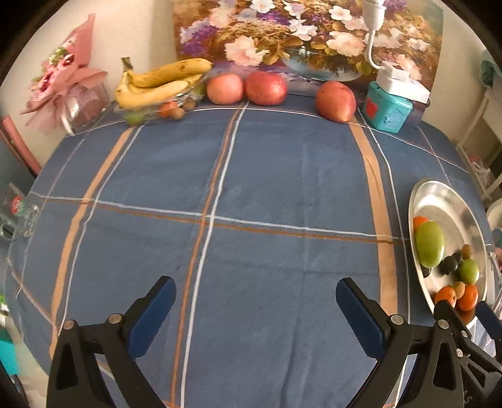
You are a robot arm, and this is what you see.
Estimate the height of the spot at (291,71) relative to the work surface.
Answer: approximately 5.0 centimetres
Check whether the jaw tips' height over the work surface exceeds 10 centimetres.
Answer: no
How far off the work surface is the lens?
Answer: approximately 18.6 centimetres
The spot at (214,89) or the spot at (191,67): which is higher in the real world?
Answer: the spot at (191,67)
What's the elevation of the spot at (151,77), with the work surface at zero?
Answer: approximately 8.3 centimetres
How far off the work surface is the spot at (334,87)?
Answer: approximately 6.1 centimetres
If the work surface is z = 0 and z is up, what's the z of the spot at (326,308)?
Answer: approximately 0.0 centimetres
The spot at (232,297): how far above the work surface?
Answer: approximately 0.0 centimetres
